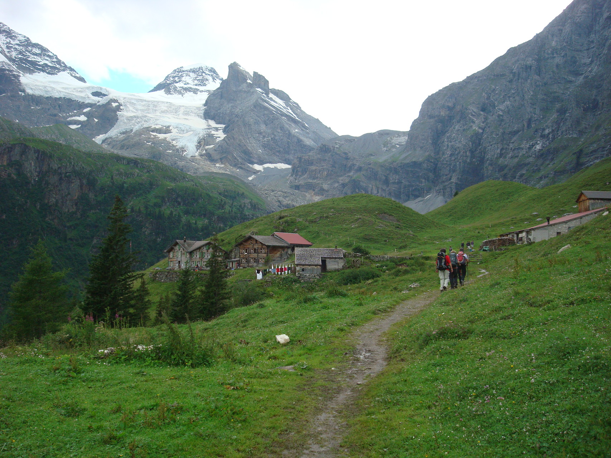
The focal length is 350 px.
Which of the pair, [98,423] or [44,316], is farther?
[44,316]

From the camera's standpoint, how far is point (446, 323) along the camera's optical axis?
15.0m

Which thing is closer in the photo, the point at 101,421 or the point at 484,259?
the point at 101,421

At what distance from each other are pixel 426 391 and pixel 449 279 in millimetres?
17956

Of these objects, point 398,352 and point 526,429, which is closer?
point 526,429

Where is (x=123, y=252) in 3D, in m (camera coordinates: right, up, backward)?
(-21.35, -2.81, -40.62)

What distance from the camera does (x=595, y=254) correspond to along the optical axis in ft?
58.2

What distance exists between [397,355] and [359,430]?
6.04 metres

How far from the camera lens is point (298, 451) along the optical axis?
27.7 feet

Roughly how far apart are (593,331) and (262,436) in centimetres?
912

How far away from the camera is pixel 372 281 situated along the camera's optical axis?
43312mm

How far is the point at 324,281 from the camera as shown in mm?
55531

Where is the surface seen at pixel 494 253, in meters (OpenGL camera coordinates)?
(28.12, -3.68, -51.69)

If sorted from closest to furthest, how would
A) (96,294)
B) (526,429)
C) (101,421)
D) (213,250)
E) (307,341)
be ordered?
(526,429) < (101,421) < (307,341) < (96,294) < (213,250)

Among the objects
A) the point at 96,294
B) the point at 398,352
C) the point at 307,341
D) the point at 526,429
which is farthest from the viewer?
the point at 96,294

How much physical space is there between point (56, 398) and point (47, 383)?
4.31 ft

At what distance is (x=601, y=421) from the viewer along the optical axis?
6.24 m

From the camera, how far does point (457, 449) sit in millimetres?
7367

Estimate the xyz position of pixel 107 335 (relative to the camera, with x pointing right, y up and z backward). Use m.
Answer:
(-9.59, -5.16, -16.80)

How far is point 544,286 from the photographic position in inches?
591

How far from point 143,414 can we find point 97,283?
35.0 metres

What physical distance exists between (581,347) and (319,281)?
4851 centimetres

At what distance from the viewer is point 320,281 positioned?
56250 millimetres
